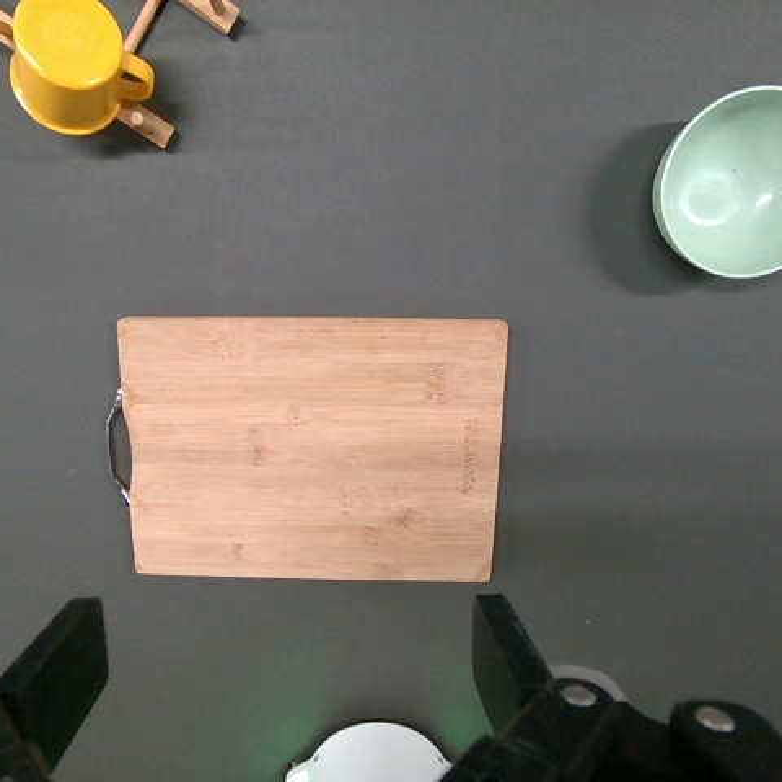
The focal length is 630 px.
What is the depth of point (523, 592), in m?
0.591
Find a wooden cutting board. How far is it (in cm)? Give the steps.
Pixel: (305, 447)
Opposite edges: (131, 445), (499, 451)
Apparent span = √((499 - 131)² + (451 - 445)²) = 368 px
Actual span ≈ 32.6 cm
Distance = focal length · actual span / apparent span = 630 · 32.6 / 368 = 55.8 cm
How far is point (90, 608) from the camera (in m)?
0.146
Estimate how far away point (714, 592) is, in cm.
58.7
